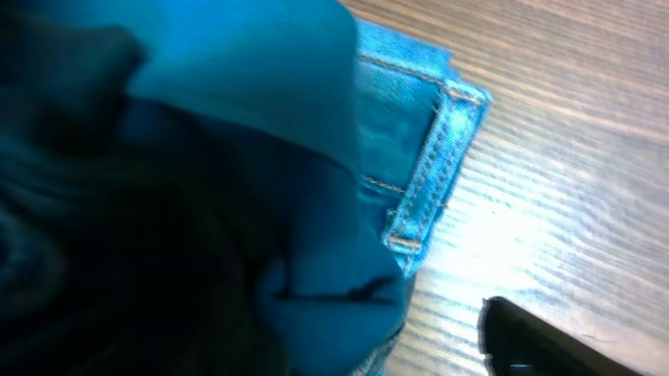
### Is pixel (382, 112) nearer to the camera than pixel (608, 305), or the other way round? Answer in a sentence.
Pixel (382, 112) sits closer.

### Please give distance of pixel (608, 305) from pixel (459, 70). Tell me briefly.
Looks like 12.8 cm.

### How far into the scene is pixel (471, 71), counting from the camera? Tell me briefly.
Around 16.4 cm.

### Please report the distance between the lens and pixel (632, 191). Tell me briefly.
Approximately 15.6 cm.

